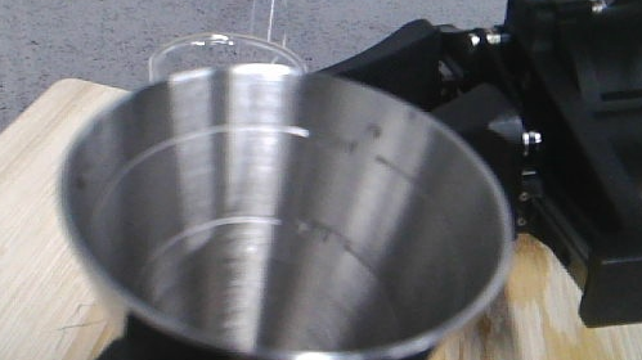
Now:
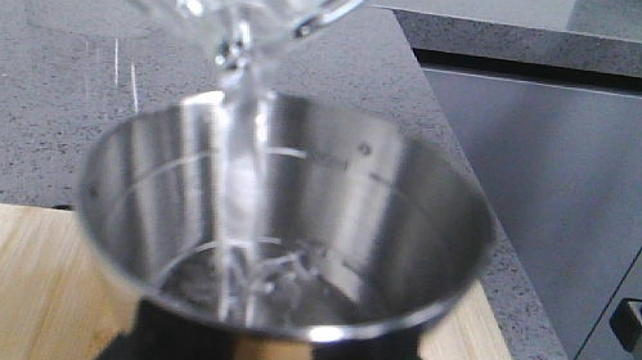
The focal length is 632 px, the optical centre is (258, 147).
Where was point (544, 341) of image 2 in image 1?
out of view
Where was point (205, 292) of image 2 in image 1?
moved
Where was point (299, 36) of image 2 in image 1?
moved
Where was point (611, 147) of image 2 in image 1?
out of view
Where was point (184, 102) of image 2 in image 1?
moved
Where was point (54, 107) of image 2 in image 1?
[230, 30]
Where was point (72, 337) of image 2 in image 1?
hidden
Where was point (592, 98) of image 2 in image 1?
out of view
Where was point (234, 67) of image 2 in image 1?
moved
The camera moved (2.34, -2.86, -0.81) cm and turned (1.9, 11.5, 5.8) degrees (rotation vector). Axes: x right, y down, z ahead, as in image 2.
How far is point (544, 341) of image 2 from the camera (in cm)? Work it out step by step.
Same point in image 1: out of view, so can't triangulate
Depth by eye ≈ 28.4 cm
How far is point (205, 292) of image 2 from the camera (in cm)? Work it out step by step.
Same point in image 1: it moved, so can't triangulate
Depth by eye ≈ 9.3 cm
